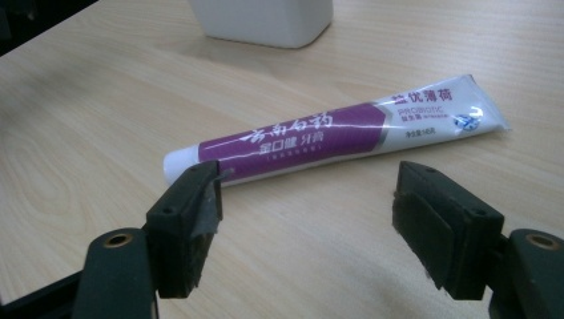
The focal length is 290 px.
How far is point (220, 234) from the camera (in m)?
0.169
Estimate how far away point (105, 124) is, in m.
0.267
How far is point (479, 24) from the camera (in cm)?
23.3
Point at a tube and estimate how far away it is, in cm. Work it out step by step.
Position in the image: (333, 133)
Opposite edges: (164, 168), (491, 100)
Span in the image = sqrt((491 - 164)^2 + (168 - 100)^2) = 334 px
True span: about 19.6 cm
Depth = focal length * true span / span in the image = 290 * 19.6 / 334 = 17.0 cm
